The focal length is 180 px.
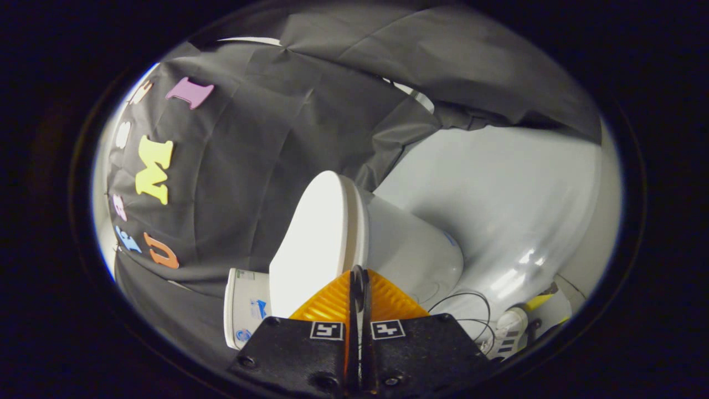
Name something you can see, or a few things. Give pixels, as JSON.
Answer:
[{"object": "toilet", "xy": [412, 249]}]

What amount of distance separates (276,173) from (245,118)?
39.3 cm

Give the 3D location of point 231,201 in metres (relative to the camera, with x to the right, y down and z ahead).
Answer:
(-0.709, 0.000, 0.801)

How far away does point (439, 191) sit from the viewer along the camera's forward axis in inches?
23.99

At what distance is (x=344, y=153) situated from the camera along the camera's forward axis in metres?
0.956

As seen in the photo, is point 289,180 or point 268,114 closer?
point 268,114

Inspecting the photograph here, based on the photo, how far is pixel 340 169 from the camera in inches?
39.91

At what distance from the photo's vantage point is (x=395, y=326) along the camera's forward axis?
0.207 feet

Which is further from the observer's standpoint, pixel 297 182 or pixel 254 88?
pixel 297 182

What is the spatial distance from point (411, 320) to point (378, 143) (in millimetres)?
981

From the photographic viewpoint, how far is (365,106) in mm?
755

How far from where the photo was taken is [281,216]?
100.4 centimetres

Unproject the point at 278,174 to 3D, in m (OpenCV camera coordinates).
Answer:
(-0.438, -0.168, 0.885)

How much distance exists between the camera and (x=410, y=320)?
0.219 feet

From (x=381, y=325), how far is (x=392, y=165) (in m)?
0.998

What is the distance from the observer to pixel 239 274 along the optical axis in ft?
1.562

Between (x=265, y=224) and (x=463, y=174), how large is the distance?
105.6 cm

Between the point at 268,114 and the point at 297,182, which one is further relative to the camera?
the point at 297,182
